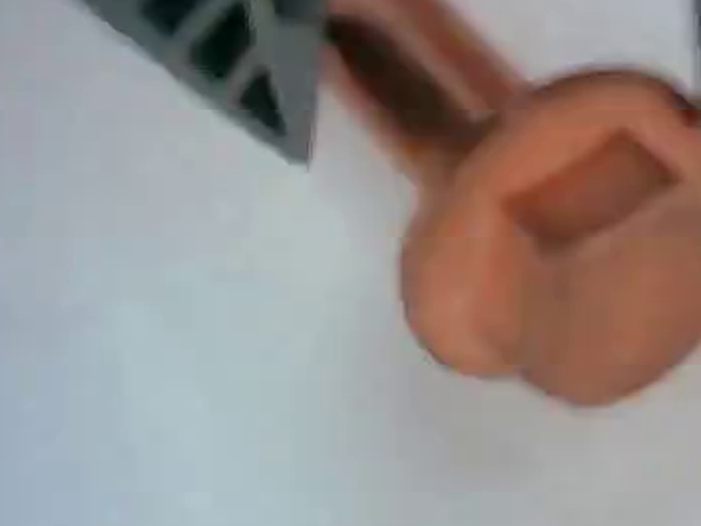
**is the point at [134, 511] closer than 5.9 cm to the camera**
No

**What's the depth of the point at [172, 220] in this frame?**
13.4 cm

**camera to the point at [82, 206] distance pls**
12.9 cm

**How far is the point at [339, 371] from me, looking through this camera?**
14.8 cm

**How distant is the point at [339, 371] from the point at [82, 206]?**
4.8 cm

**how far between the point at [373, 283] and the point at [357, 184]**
1.7 cm

